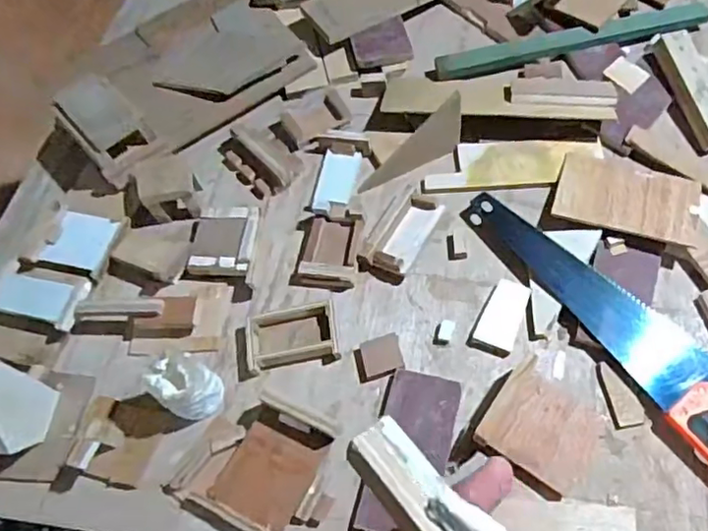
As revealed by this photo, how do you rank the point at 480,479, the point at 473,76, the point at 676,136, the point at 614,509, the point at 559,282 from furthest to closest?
the point at 473,76 → the point at 676,136 → the point at 559,282 → the point at 614,509 → the point at 480,479

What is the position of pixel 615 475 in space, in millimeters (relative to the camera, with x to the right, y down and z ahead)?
(323, 261, 700)

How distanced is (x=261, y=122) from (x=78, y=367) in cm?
43.2

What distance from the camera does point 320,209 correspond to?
890 millimetres

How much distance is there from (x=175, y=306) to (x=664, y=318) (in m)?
0.66

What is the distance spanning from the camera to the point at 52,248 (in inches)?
36.09

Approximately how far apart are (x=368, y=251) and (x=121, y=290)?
0.34 meters

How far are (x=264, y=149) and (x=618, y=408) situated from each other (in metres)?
0.64

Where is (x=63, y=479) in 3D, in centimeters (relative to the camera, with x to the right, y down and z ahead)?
(-33.9, 25.5, 79.3)

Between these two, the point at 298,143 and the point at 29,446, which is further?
the point at 298,143

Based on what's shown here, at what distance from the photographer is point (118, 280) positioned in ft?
2.95

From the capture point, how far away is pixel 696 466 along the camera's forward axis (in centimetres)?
68.5

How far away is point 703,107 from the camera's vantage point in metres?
0.86

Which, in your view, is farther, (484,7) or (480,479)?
(484,7)

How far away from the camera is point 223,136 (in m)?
0.97

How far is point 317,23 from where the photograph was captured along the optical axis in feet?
3.40

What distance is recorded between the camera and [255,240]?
0.89 metres

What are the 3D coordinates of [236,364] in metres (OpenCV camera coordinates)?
(-0.150, 0.131, 0.838)

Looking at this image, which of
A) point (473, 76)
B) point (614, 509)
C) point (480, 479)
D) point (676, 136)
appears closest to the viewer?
point (480, 479)

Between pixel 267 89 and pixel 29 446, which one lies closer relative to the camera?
pixel 29 446

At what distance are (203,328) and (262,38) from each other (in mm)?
518

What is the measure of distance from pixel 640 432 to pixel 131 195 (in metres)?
0.80

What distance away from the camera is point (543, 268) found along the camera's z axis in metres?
0.81
